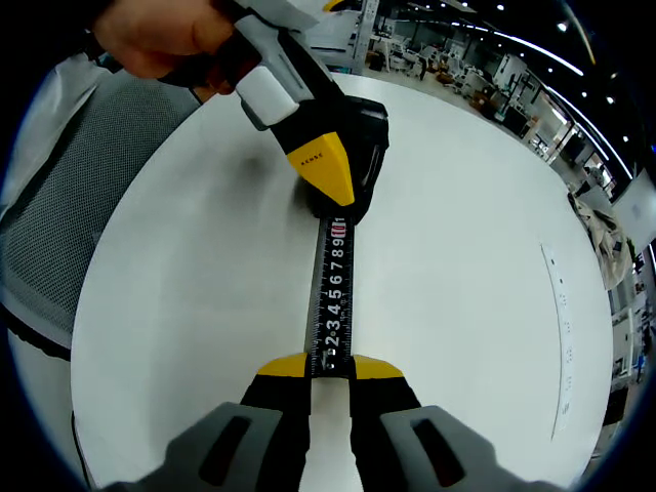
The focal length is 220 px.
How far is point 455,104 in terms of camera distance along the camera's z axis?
2511 mm

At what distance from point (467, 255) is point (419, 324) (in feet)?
0.297

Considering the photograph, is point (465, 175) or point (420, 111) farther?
point (420, 111)

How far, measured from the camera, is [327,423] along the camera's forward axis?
107 mm

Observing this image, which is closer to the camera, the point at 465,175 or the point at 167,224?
the point at 167,224

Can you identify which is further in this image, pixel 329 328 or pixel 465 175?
pixel 465 175

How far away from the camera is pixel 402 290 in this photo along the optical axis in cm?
15.6

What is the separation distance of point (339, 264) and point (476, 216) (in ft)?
0.605

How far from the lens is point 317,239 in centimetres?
16.7

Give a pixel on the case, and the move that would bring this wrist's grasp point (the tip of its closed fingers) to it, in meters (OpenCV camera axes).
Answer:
(359, 139), offset (0.013, -0.133, -0.003)

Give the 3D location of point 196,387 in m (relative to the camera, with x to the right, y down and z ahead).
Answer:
(-0.091, 0.091, 0.104)

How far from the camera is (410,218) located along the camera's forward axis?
7.51 inches

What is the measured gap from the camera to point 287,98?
0.276ft

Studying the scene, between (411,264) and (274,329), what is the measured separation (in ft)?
0.378

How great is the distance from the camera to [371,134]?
0.397ft

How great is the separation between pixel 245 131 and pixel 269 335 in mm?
242

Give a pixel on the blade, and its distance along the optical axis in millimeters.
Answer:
[334, 288], 129 millimeters

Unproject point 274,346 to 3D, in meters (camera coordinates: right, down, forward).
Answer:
(-0.037, 0.060, 0.127)

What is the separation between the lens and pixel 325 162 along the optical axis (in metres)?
0.112
